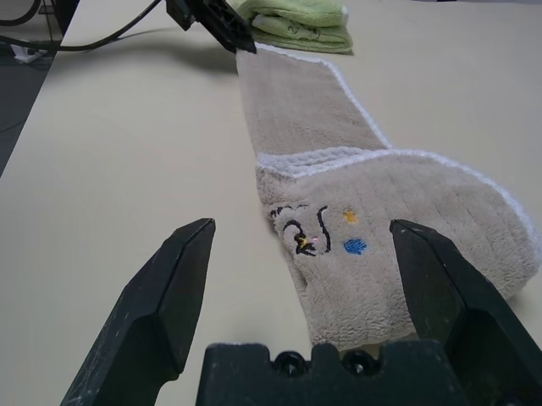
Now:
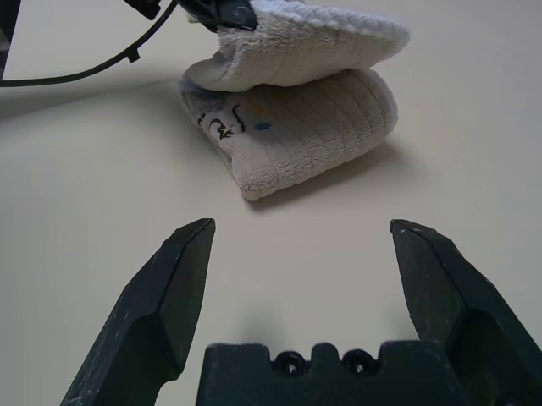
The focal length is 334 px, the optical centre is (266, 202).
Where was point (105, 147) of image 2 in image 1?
[144, 159]
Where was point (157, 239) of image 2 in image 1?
hidden
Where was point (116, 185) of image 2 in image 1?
[150, 199]
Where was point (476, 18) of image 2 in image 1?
[522, 82]
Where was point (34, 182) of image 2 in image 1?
[72, 183]
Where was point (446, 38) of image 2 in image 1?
[491, 98]
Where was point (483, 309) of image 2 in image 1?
on the gripper
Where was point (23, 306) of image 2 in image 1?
[43, 309]
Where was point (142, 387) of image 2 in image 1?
on the gripper
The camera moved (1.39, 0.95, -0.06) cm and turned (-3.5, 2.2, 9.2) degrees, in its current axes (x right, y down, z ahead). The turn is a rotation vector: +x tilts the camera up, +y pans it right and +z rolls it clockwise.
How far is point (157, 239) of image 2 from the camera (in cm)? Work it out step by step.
Match in image 1: hidden, so can't triangulate
Estimated depth: about 20.7 cm
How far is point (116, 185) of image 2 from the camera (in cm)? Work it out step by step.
Match in image 1: (150, 199)
Lens distortion: small
With the camera's turn undone = (150, 199) rotated by (3.5, -2.2, -9.2) degrees = (135, 198)
Disparity in x = 135 - 116 = 19 px
Pixels from centre = 135 - 266 = -131 px
Depth = (focal length * move right - pixels from centre * move ahead) / disparity = (334 * 1.39 - (-131) * (-0.06)) / 19 = (464.26 - 7.86) / 19 = 456.4 / 19 = 24.0 cm
